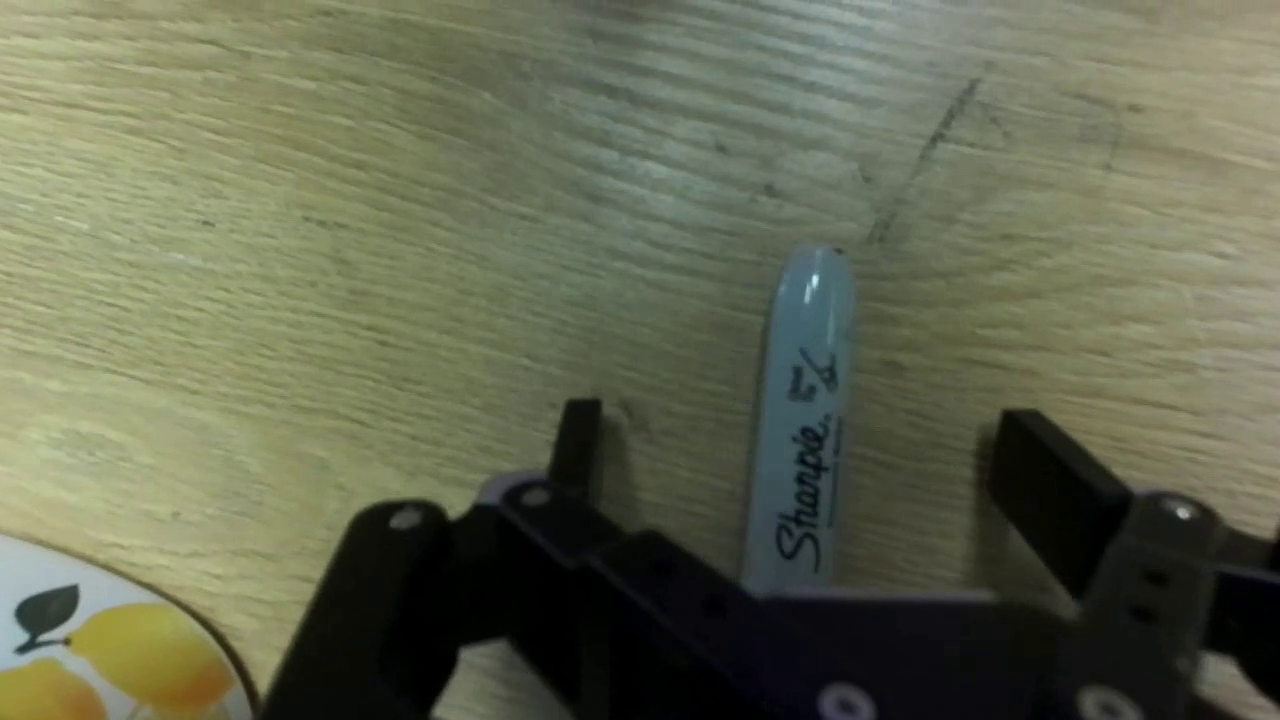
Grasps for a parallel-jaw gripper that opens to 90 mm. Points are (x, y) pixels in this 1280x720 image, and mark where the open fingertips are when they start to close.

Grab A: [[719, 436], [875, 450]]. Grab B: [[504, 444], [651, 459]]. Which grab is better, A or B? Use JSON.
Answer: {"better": "A", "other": "misses"}

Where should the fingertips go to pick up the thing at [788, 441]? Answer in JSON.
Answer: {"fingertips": [[708, 399], [896, 420]]}

